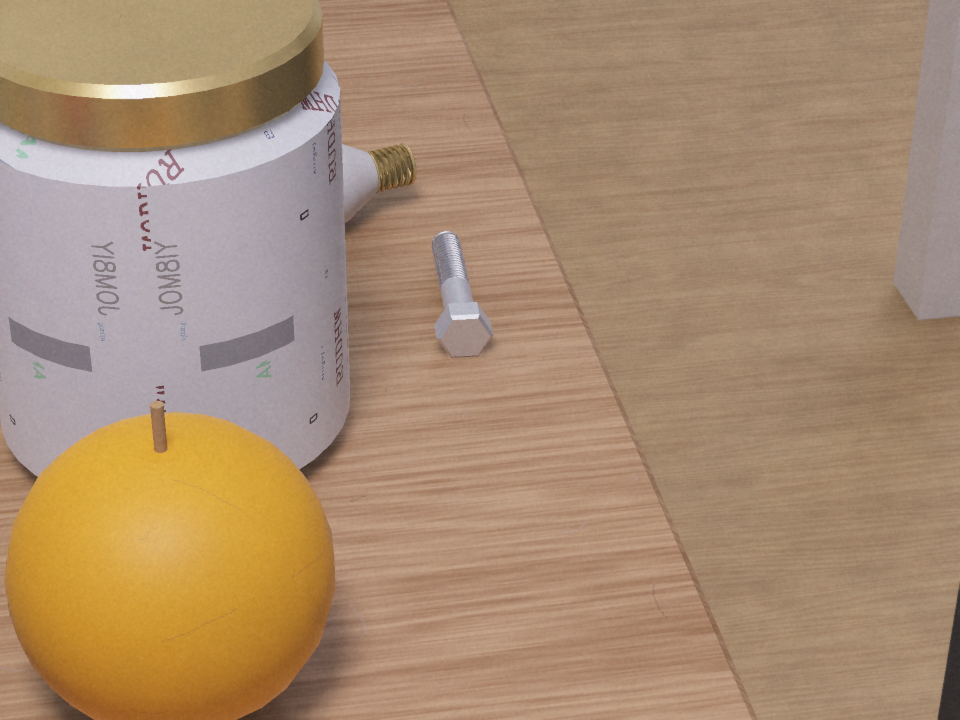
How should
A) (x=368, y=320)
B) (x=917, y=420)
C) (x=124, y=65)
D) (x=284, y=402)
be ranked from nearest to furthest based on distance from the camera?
(x=124, y=65), (x=284, y=402), (x=368, y=320), (x=917, y=420)

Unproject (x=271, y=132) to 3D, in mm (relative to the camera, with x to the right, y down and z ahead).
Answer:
(-43, -47, 447)

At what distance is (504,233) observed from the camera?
1.951 ft

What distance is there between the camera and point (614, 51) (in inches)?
111.02

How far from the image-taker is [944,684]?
1076 millimetres

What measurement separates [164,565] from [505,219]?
23.2 centimetres

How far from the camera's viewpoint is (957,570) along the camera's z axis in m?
1.915

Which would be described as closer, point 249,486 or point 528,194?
point 249,486

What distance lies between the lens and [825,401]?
213.8 cm

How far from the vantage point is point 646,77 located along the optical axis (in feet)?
9.038

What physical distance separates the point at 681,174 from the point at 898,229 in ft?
0.877

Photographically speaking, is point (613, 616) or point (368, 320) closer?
point (613, 616)

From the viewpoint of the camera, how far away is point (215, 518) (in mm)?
396

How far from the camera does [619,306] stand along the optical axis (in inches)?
90.02

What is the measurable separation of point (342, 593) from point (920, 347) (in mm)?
1825

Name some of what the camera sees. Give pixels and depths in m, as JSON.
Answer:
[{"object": "jar", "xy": [170, 221], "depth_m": 0.441}]

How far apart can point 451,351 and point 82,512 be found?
16.0 cm

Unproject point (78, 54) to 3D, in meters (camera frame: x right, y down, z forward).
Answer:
(-0.082, -0.062, 0.441)
